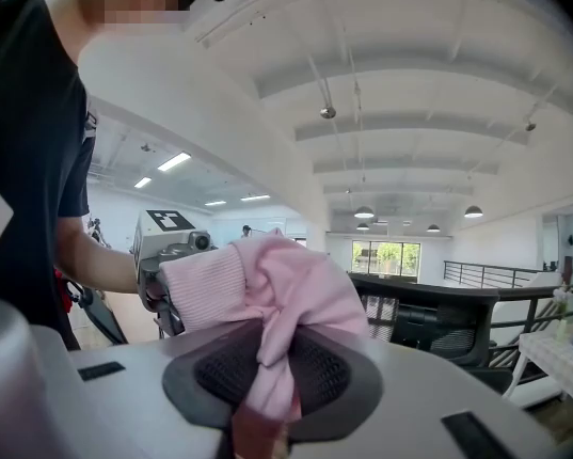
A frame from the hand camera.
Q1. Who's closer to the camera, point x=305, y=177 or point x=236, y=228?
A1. Point x=305, y=177.

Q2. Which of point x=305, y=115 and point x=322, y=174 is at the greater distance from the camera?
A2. Point x=322, y=174.

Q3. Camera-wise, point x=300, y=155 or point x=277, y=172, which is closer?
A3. Point x=277, y=172.

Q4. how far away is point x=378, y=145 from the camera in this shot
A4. 3.54 metres.

